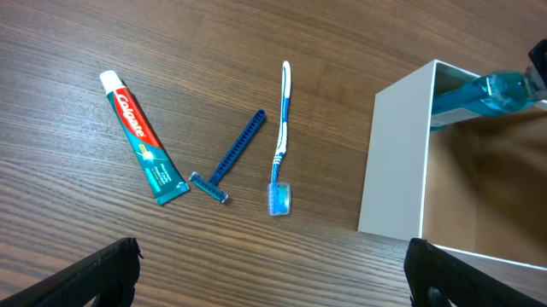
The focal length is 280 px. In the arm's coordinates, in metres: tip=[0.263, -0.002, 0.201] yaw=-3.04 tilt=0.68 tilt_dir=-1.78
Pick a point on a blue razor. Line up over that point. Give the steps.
Blue razor: pixel (208, 186)
Going straight down, the gripper lands at: (224, 219)
Offset right in the picture ≈ -0.019 m
Offset up in the picture ≈ 0.035 m
Picture right, in the arm's axes = (cos(yaw), sin(yaw)) = (cos(-3.04), sin(-3.04)) = (-0.995, -0.101)
Picture up, in the arm's axes = (-sin(yaw), cos(yaw)) = (0.101, -0.995)
Move = offset right × picture right + offset up × picture up = -0.019 × (-0.995, -0.101) + 0.035 × (0.101, -0.995) = (0.022, -0.033) m
Target = tip + move = (0.263, -0.002) + (0.022, -0.033) = (0.285, -0.035) m
Length of the move = √(0.022² + (-0.033)²) = 0.040 m
Lined up before the move (within 0.02 m)? 0.040 ≥ 0.02, so no
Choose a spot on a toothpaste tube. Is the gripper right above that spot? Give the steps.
Toothpaste tube: pixel (167, 183)
Going straight down, the gripper lands at: (224, 219)
Offset right in the picture ≈ -0.060 m
Offset up in the picture ≈ 0.036 m
Picture right, in the arm's axes = (cos(yaw), sin(yaw)) = (cos(-3.04), sin(-3.04)) = (-0.995, -0.101)
Picture up, in the arm's axes = (-sin(yaw), cos(yaw)) = (0.101, -0.995)
Move = offset right × picture right + offset up × picture up = -0.060 × (-0.995, -0.101) + 0.036 × (0.101, -0.995) = (0.063, -0.030) m
Target = tip + move = (0.263, -0.002) + (0.063, -0.030) = (0.326, -0.032) m
Length of the move = √(0.063² + (-0.030)²) = 0.070 m
Lined up (within 0.02 m)? 0.070 ≥ 0.02, so no
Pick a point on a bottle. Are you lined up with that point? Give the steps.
Bottle: pixel (502, 93)
Going straight down, the gripper lands at: (224, 219)
Offset right in the picture ≈ 0.228 m
Offset up in the picture ≈ 0.115 m
Picture right, in the arm's axes = (cos(yaw), sin(yaw)) = (cos(-3.04), sin(-3.04)) = (-0.995, -0.101)
Picture up, in the arm's axes = (-sin(yaw), cos(yaw)) = (0.101, -0.995)
Move = offset right × picture right + offset up × picture up = 0.228 × (-0.995, -0.101) + 0.115 × (0.101, -0.995) = (-0.215, -0.137) m
Target = tip + move = (0.263, -0.002) + (-0.215, -0.137) = (0.048, -0.139) m
Length of the move = √((-0.215)² + (-0.137)²) = 0.255 m
Lined up (within 0.02 m)? 0.255 ≥ 0.02, so no
